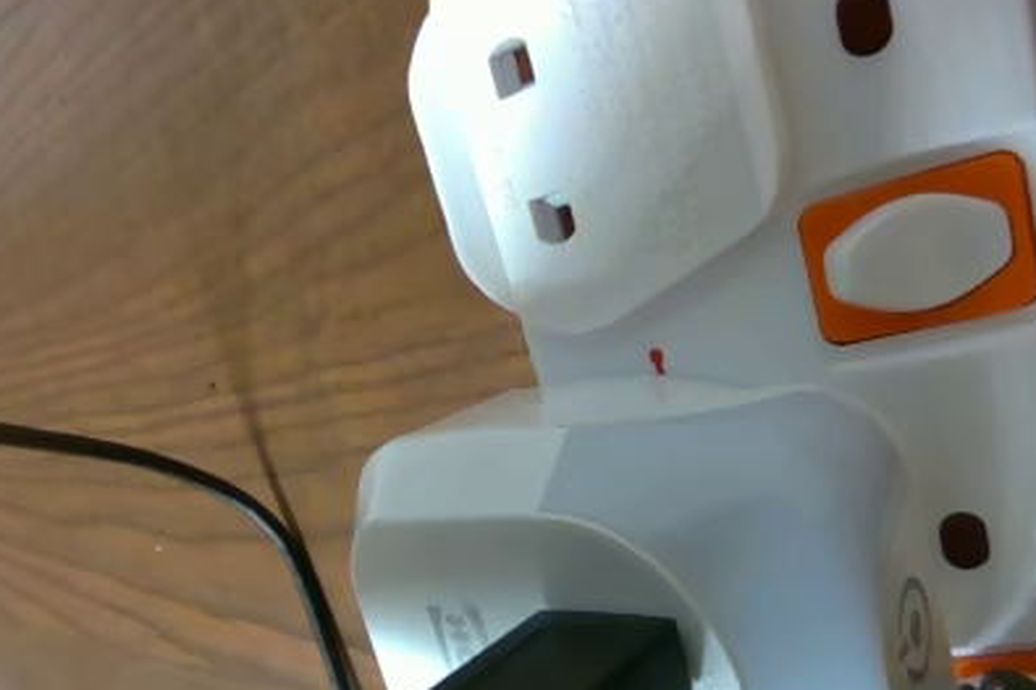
Looking at the picture, what's the actual width of the orange switch @ (982, 182)? Tell me briefly.
=> Somewhere near 15 mm.
Depth of the orange switch @ (982, 182) from the viewer? Tell me briefly.
=> 84 mm or so.
Between the orange switch @ (982, 182) and the white plug @ (591, 98), how far is it? Tell me briefly.
=> About 43 mm, straight-line.
